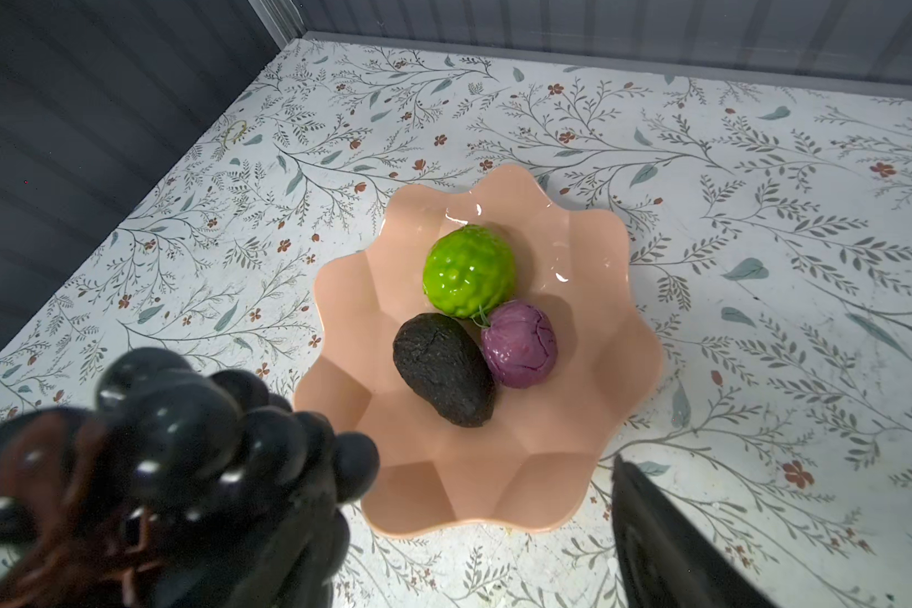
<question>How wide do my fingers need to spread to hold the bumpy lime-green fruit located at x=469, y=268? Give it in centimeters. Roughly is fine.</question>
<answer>I'd estimate 7 cm.</answer>
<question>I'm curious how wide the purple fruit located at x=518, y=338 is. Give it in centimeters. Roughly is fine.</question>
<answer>Something like 5 cm.</answer>
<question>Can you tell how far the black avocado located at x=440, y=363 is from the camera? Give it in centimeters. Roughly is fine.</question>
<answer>26 cm from the camera.</answer>
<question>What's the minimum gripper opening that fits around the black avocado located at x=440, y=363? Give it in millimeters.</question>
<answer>Something like 52 mm.</answer>
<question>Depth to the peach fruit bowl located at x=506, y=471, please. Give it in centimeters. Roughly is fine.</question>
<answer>Roughly 24 cm.</answer>
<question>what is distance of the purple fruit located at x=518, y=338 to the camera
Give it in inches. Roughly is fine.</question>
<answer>Looks like 10 in.</answer>
